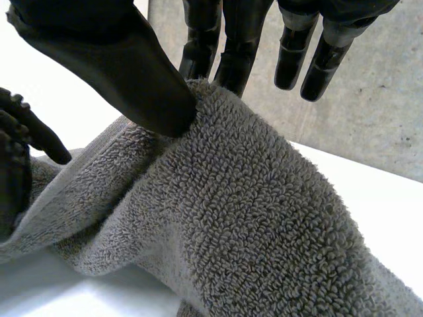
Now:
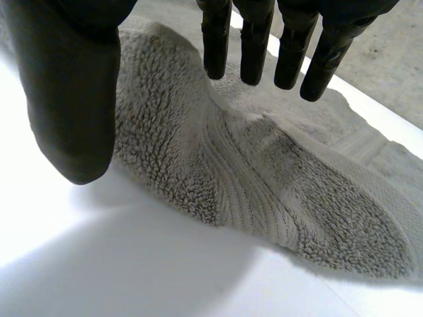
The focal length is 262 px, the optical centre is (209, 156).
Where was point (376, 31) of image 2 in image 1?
[400, 122]
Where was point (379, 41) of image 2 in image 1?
[408, 129]
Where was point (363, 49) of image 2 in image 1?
[393, 139]
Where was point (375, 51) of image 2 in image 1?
[407, 139]
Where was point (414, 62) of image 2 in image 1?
out of view
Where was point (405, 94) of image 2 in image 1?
out of view
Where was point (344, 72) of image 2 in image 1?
[382, 163]
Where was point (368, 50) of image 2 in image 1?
[399, 139]
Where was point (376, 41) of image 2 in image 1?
[404, 130]
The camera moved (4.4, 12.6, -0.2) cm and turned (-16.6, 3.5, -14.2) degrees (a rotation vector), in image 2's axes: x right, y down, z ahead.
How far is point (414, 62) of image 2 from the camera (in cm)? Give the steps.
Same point in image 1: out of view, so can't triangulate
Depth by eye ≈ 49.9 cm
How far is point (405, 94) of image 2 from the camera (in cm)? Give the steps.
Same point in image 1: out of view, so can't triangulate
Depth by eye ≈ 52.2 cm
